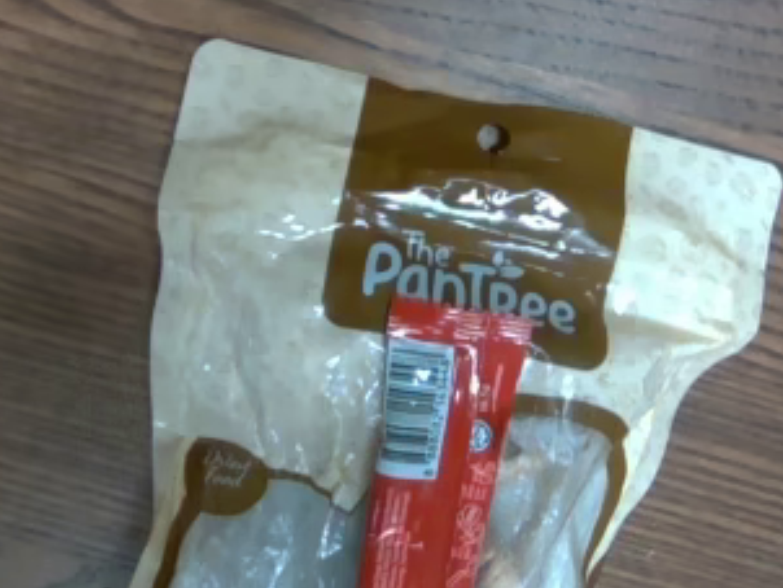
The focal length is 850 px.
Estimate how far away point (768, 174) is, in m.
0.218
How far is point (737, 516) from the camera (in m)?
0.238
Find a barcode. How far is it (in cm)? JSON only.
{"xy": [418, 361], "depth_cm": 19.5}
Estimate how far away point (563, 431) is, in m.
0.207
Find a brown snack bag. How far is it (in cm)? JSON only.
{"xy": [361, 190], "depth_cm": 20.2}
